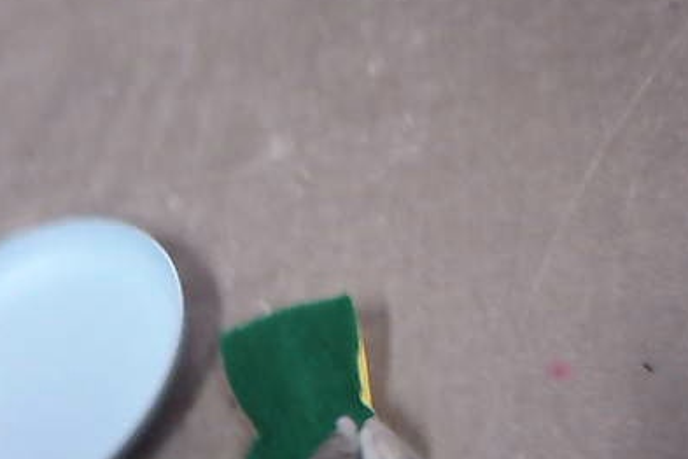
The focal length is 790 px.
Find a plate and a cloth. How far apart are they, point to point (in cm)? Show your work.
Plate: at (11, 377), depth: about 44.3 cm
Cloth: at (296, 391), depth: about 34.5 cm
Offset in the image plane: about 16.7 cm
Depth offset = 44.3 - 34.5 = 9.8 cm
Total distance = sqrt(offset in the image plane^2 + depth offset^2) = sqrt(16.7^2 + 9.8^2) = 19.4 cm
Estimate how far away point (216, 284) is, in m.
0.45
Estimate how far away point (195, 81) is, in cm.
57.3
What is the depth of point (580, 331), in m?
0.36
